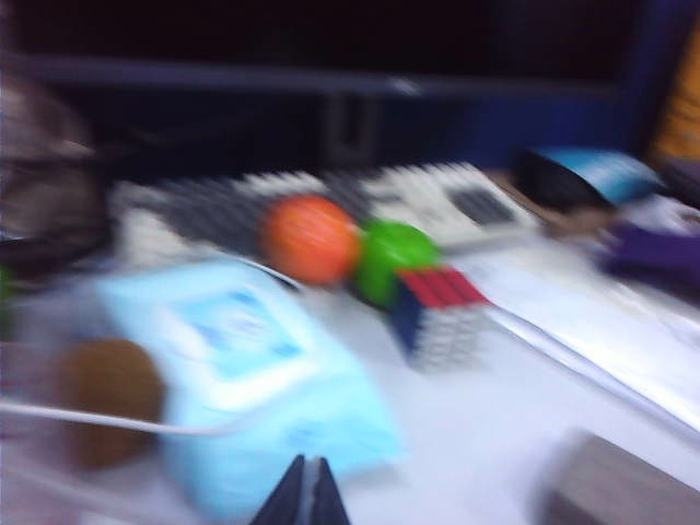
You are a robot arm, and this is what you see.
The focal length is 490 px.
Input: Need to know how much deeper pixel (x=247, y=175) is than pixel (x=238, y=226).
Output: 0.109 m
Input: From the camera's point of view, which is nearer: pixel (x=313, y=329) or pixel (x=208, y=201)?
Output: pixel (x=313, y=329)
Input: Estimate the real-world distance between pixel (x=407, y=84) and pixel (x=313, y=329).
Output: 0.262 m
Input: How far would I have to move to get from pixel (x=208, y=201) to pixel (x=528, y=340) in a straight line?
Output: 0.326 m
Input: Could you estimate how far pixel (x=407, y=84) is from the camera?
Output: 0.473 m
